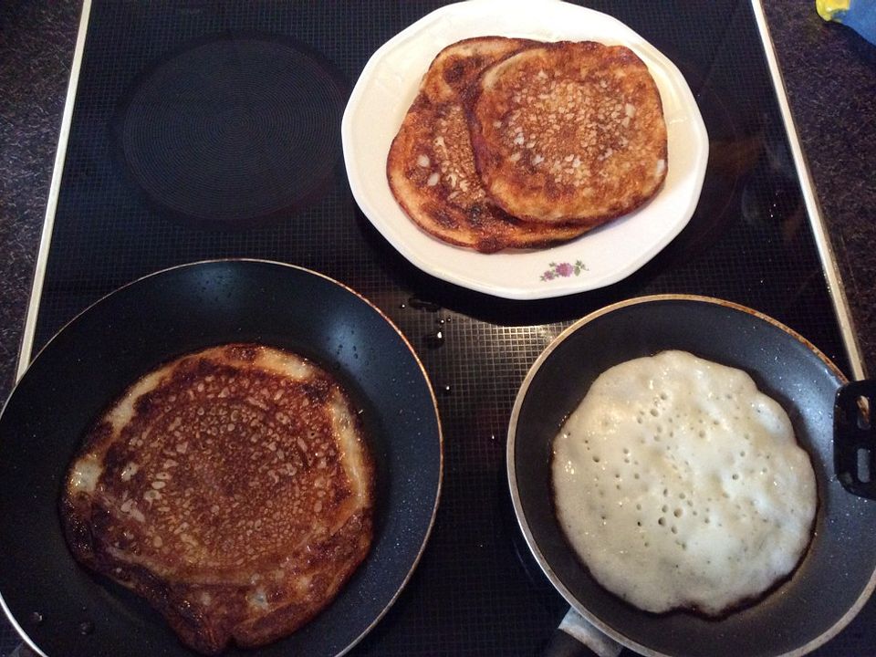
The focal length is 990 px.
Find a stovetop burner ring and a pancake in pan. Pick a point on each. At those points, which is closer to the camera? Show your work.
Stovetop burner ring: pixel (233, 130), depth ~ 77.3 cm
Pancake in pan: pixel (683, 484), depth ~ 62.3 cm
Compare the depths: 62.3 < 77.3
Answer: pancake in pan
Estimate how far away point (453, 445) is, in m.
0.68
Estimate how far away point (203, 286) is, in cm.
67.9
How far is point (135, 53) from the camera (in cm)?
80.6
